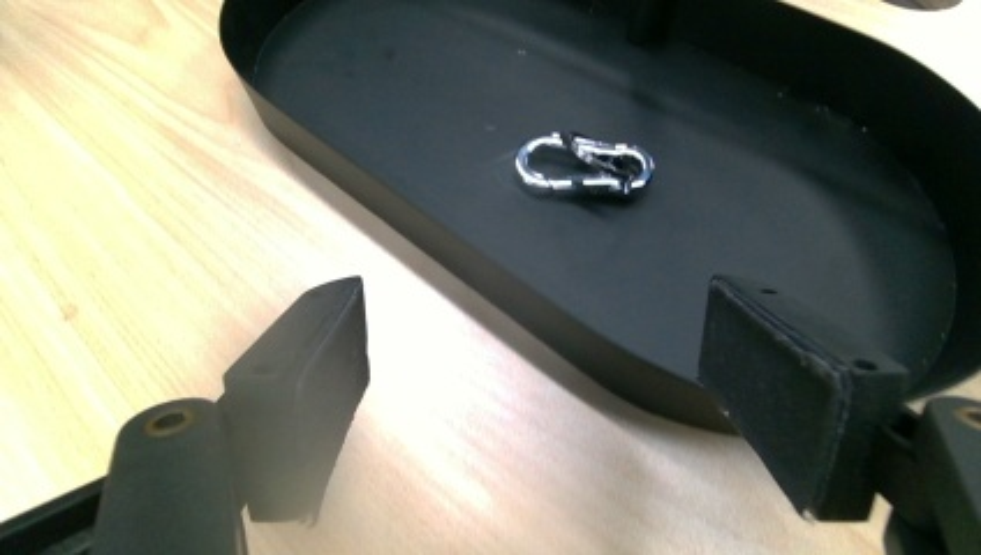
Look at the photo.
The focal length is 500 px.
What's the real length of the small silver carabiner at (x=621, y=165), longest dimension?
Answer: about 1.9 inches
